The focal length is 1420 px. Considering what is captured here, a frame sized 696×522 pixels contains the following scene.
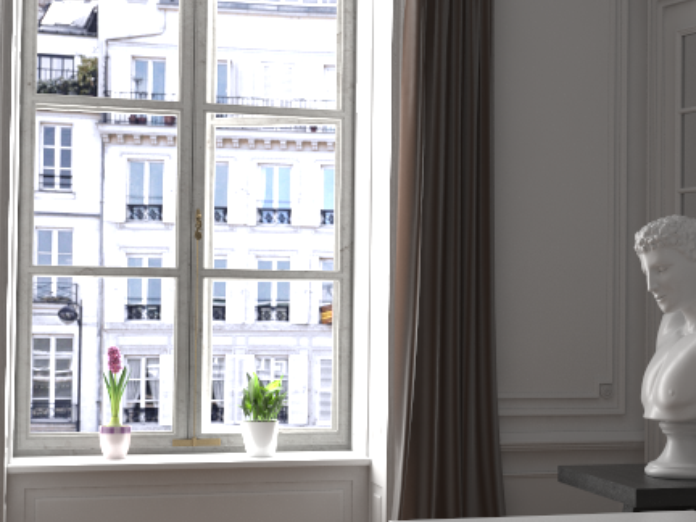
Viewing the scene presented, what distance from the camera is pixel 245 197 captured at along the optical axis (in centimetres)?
934

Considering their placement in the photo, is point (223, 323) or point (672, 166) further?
point (223, 323)

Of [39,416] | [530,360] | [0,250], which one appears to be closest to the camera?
[0,250]

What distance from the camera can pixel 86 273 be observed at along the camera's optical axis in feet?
20.6

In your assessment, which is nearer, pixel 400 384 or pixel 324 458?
pixel 400 384

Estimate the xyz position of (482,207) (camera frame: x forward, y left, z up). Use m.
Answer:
(5.83, -0.55, 0.22)

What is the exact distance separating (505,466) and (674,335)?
1.24m

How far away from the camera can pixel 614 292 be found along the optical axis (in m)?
6.07

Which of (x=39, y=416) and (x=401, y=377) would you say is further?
(x=39, y=416)

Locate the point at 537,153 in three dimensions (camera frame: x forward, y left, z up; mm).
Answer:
(6023, -806, 457)

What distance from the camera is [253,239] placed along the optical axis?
9.33 metres

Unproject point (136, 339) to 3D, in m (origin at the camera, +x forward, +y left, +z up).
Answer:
(9.19, 1.32, -0.49)

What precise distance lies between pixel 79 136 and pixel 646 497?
5.52 m

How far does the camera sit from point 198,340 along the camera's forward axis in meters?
6.38

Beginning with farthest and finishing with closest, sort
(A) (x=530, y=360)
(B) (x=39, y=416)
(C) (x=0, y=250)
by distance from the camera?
(B) (x=39, y=416), (A) (x=530, y=360), (C) (x=0, y=250)

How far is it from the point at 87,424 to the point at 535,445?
397 cm

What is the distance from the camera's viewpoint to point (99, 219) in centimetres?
916

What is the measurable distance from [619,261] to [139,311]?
3999 mm

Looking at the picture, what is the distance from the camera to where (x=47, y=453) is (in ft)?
20.5

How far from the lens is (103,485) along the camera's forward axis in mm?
5974

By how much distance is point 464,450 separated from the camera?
573cm

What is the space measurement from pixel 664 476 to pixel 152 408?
4.96 metres

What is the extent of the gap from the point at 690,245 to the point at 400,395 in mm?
1450
